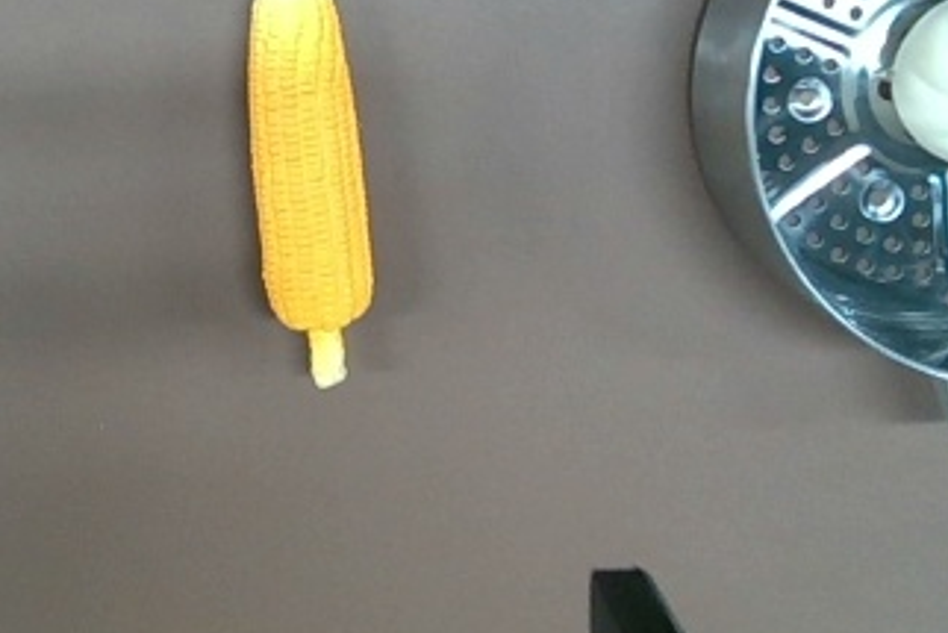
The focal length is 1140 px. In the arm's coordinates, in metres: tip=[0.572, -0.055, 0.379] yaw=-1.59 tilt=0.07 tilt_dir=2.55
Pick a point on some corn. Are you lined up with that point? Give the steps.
Corn: pixel (304, 125)
Where the gripper would land: (328, 180)
Gap right in the picture ≈ -0.010 m
Gap up in the picture ≈ 0.024 m
Picture right, in the arm's axes = (cos(yaw), sin(yaw)) = (cos(-1.59), sin(-1.59)) = (-0.019, -1.000)
Picture up, in the arm's axes = (-sin(yaw), cos(yaw)) = (1.000, -0.019)
Move = gap right × picture right + gap up × picture up = -0.010 × (-0.019, -1.000) + 0.024 × (1.000, -0.019) = (0.024, 0.010) m
Target = tip + move = (0.572, -0.055) + (0.024, 0.010) = (0.596, -0.045) m
Distance to move = √(0.024² + 0.010²) = 0.026 m
Lined up (within 0.02 m)? 0.026 ≥ 0.02, so no
